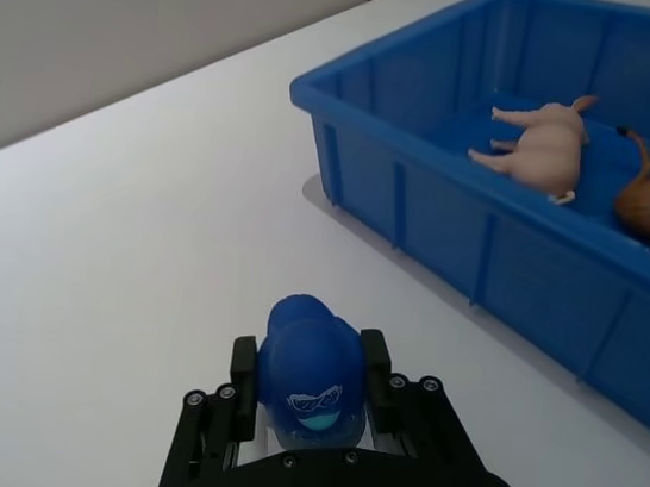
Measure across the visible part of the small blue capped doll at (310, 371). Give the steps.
True size ≈ 3.4 cm
Endpoints: (259, 373), (365, 369)
Apparent size = √((365 - 259)² + (373 - 369)²) = 106 px
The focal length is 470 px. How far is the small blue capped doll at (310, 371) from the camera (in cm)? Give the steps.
Distance = focal length × true size / apparent size = 470 × 3.4 / 106 = 15.1 cm
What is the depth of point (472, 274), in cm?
19.1
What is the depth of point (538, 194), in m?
0.143
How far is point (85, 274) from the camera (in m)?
0.248
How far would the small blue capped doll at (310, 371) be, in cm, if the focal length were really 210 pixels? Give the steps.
Distance = focal length × true size / apparent size = 210 × 3.4 / 106 = 6.7 cm
